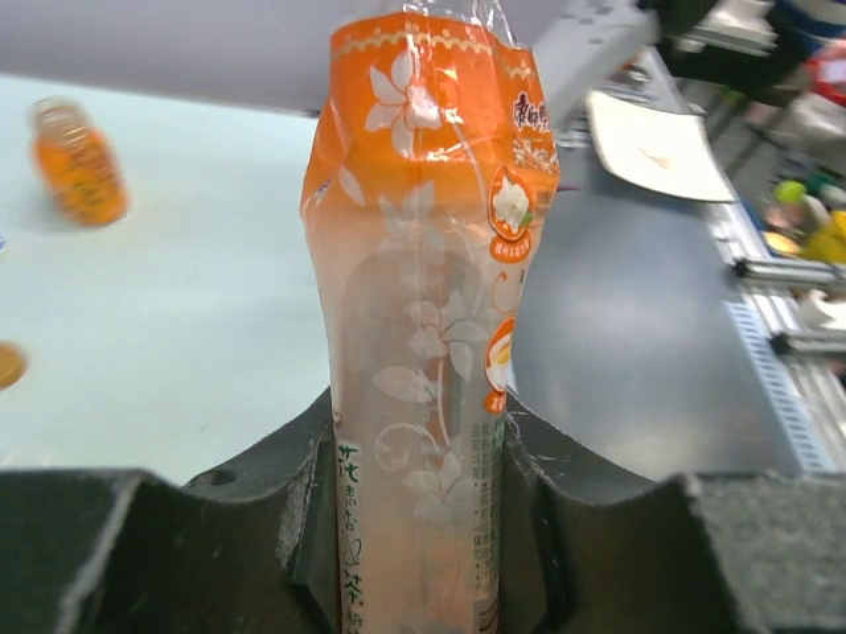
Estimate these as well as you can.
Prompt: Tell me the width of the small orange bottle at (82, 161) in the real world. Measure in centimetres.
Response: 6.4

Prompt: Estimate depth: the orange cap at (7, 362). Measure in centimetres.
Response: 41.9

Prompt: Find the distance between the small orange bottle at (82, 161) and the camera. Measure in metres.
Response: 0.459

